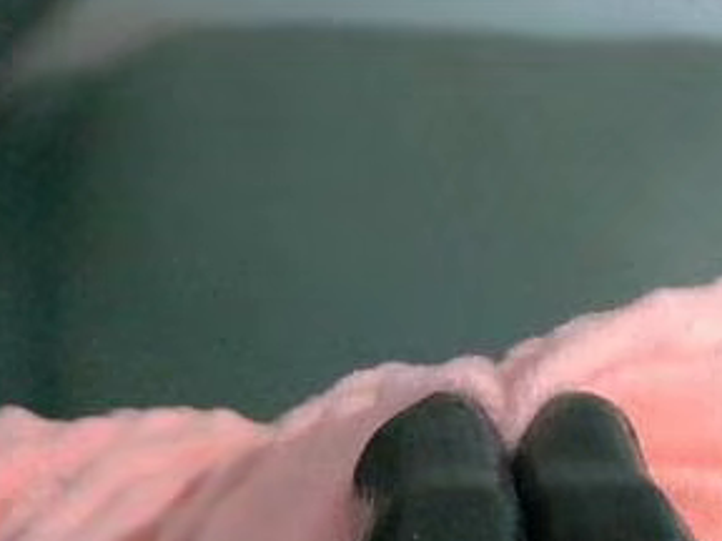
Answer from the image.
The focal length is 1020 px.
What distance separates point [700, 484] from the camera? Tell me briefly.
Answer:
The scene depth at point [700, 484] is 4 inches.
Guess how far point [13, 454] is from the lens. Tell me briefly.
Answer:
The camera is separated from point [13, 454] by 9 inches.
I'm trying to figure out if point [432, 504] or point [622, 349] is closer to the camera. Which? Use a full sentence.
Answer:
Of point [432, 504] and point [622, 349], nearest the camera position is point [432, 504].
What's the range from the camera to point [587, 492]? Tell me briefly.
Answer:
Point [587, 492] has a depth from the camera of 3 inches.
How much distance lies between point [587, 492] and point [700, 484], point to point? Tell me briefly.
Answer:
Going straight from point [587, 492] to point [700, 484] covers 2 inches.
